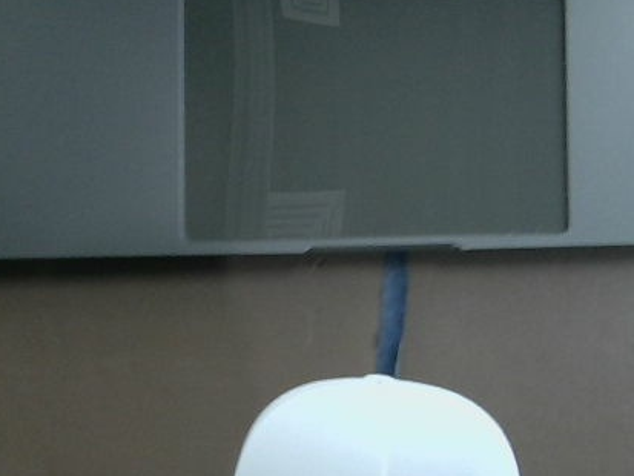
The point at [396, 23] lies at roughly 23 cm from the camera.
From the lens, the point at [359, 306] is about 24 cm away.
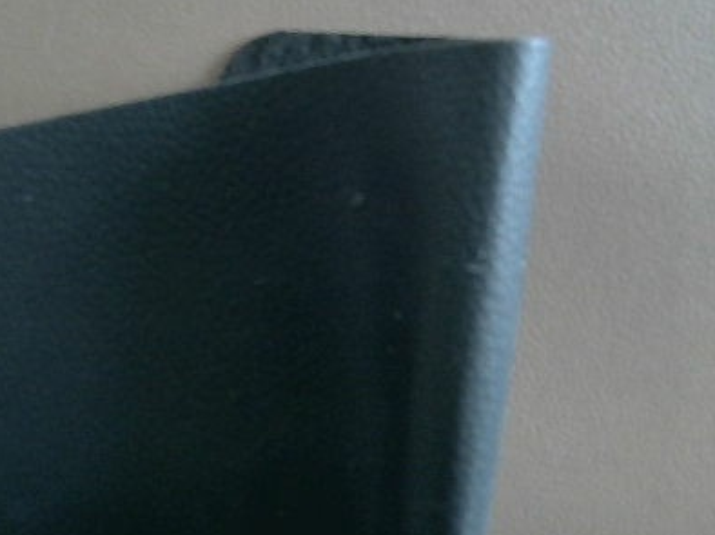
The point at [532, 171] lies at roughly 14 cm from the camera.
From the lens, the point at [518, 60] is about 13 cm away.
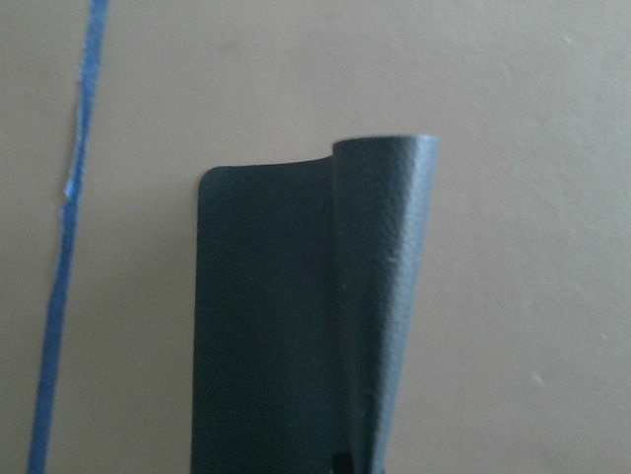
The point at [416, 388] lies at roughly 20 cm from the camera.
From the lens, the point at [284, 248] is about 20 cm away.
